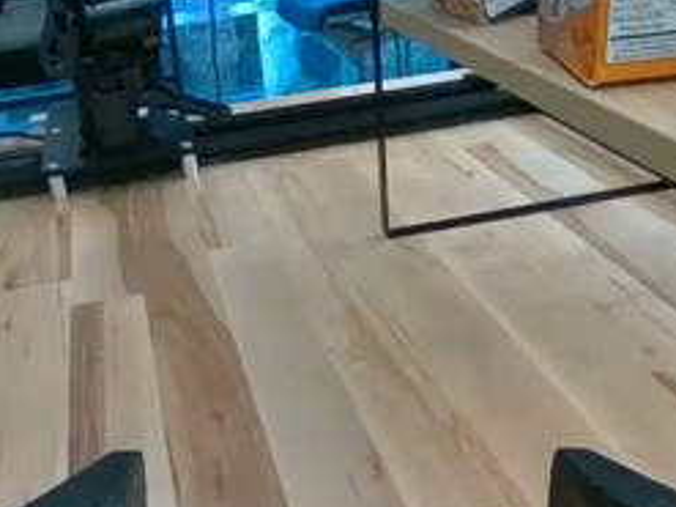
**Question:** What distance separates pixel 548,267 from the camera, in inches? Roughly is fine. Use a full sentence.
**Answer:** Pixel 548,267 is at a depth of 21 in.

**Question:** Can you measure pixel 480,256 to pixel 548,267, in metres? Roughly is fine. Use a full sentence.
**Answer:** The distance of pixel 480,256 from pixel 548,267 is about 0.04 m.

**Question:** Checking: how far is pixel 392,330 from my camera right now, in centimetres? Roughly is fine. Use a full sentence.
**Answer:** From the lens, pixel 392,330 is about 47 cm away.

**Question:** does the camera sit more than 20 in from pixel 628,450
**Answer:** No

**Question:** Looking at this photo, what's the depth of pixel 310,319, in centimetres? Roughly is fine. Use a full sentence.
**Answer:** Looking through the camera, pixel 310,319 is about 49 cm away.

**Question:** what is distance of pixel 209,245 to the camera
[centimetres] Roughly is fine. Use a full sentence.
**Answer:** Along the camera's viewing axis, pixel 209,245 is 59 cm out.

